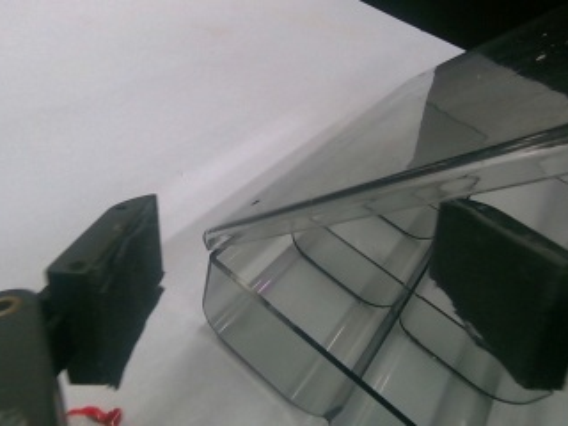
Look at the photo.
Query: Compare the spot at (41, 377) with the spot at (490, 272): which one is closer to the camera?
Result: the spot at (41, 377)
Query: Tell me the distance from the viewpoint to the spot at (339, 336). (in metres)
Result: 0.164 m
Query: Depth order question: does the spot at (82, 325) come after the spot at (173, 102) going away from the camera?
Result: no
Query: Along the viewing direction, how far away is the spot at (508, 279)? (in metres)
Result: 0.080 m
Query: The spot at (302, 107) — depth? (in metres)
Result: 0.289 m
